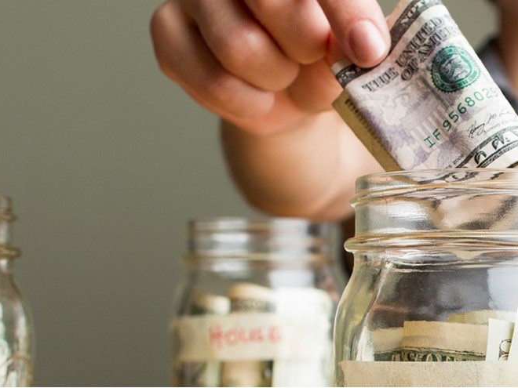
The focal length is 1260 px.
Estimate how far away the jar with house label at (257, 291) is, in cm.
69.6
